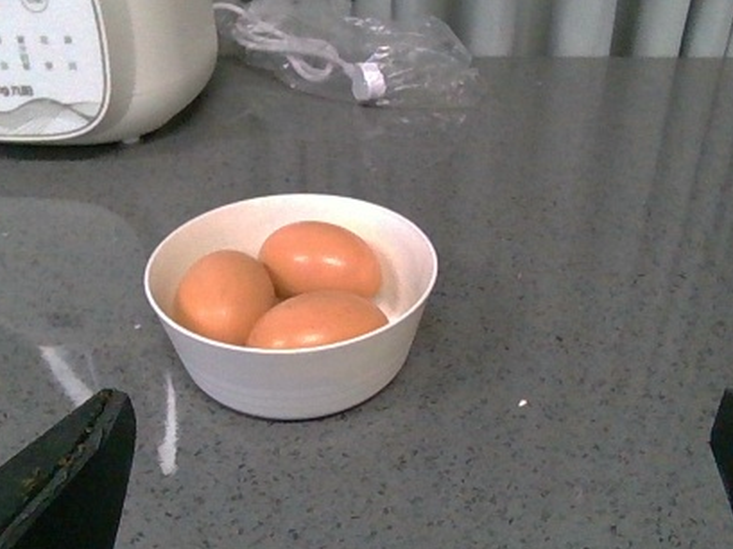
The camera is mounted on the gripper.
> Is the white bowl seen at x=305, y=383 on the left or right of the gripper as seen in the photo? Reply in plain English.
With the gripper as reference, the white bowl sits to the left.
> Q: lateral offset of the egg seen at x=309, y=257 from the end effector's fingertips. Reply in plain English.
To line the gripper up with the egg seen at x=309, y=257, it needs to move 2.8 cm left.
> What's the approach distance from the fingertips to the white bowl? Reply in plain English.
Moving straight along its axis, the tool tip reaches the level of the white bowl after 12.2 cm.
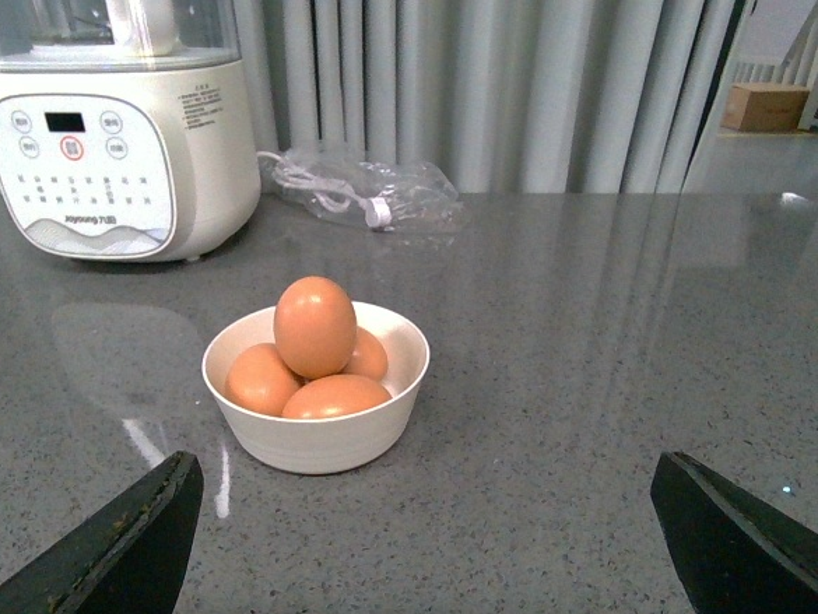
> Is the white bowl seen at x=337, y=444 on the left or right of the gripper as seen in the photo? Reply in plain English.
With the gripper as reference, the white bowl sits to the left.
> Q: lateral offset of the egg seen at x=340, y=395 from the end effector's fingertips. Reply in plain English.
To line the gripper up with the egg seen at x=340, y=395, it needs to move 2.3 cm left.
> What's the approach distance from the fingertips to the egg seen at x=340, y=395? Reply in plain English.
Moving straight along its axis, the tool tip reaches the level of the egg seen at x=340, y=395 after 14.2 cm.
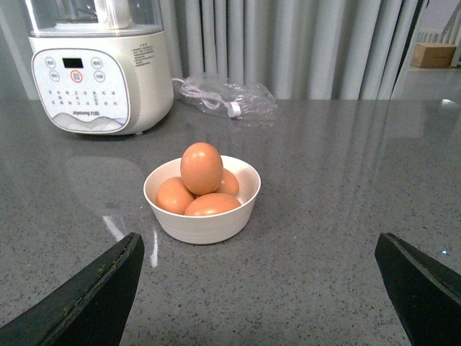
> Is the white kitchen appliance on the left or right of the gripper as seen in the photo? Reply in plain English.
With the gripper as reference, the white kitchen appliance sits to the left.
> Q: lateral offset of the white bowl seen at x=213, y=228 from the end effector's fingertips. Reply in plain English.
To line the gripper up with the white bowl, it needs to move 2.4 cm left.
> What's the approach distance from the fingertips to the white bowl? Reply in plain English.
Moving straight along its axis, the tool tip reaches the level of the white bowl after 12.4 cm.
